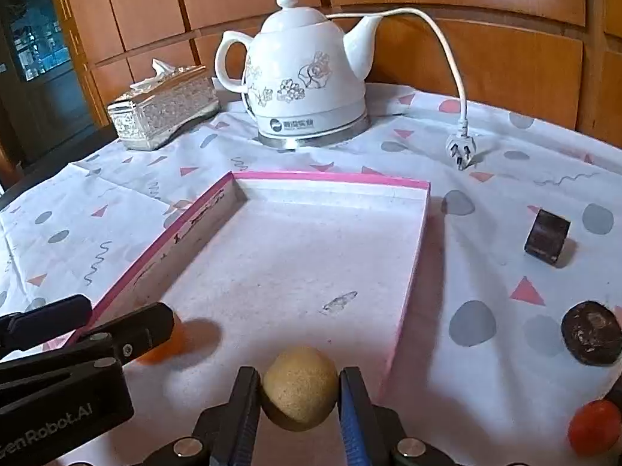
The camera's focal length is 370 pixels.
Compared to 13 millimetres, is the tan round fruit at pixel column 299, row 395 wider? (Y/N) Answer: Y
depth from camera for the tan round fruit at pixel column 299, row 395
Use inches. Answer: approximately 4.2 inches
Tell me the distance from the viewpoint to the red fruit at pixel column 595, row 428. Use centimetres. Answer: approximately 12.3 centimetres
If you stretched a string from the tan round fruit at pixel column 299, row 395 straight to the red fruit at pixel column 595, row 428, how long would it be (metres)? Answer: approximately 0.148 metres
